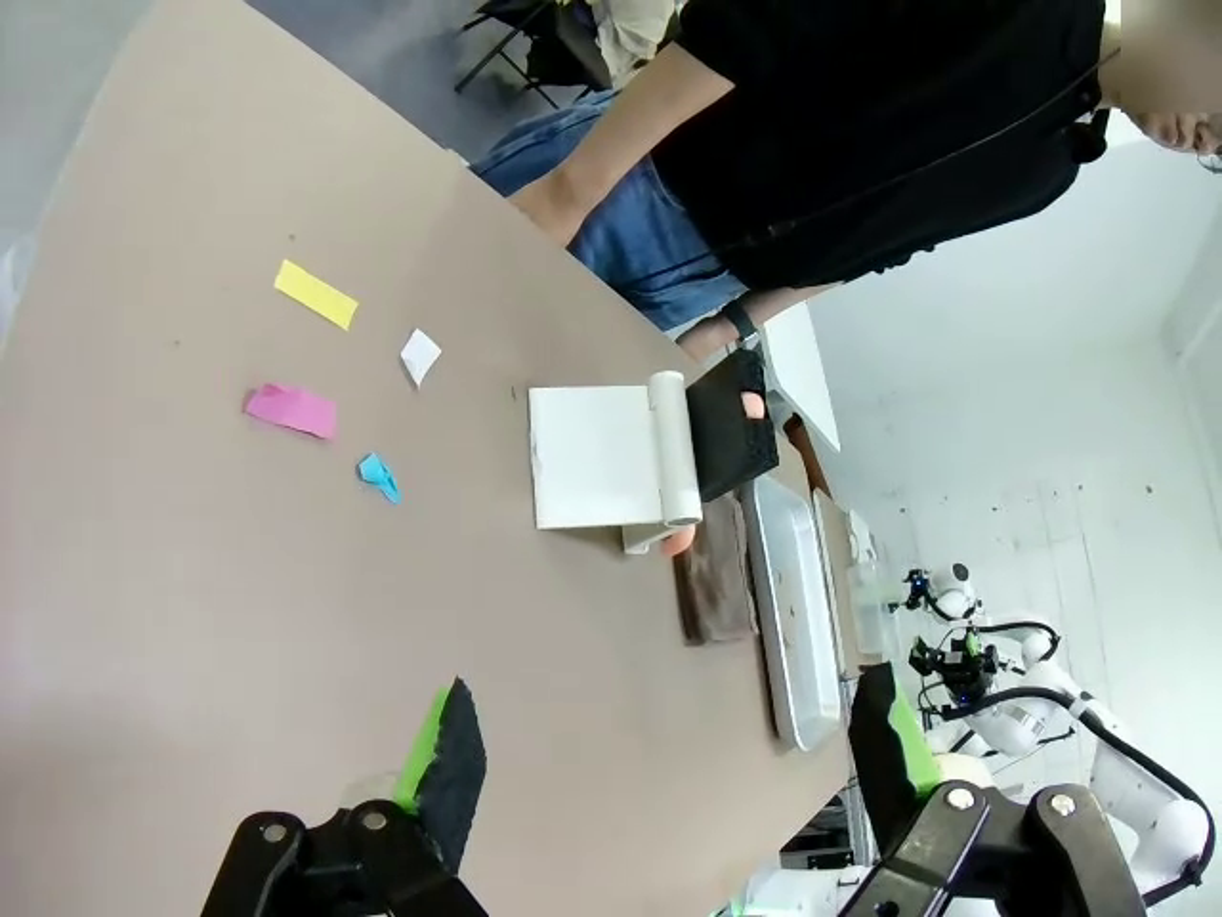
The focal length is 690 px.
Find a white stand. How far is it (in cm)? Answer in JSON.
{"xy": [613, 463], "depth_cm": 47.4}
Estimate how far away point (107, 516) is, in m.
0.210
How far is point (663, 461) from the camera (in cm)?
47.1
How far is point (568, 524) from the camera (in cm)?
45.9
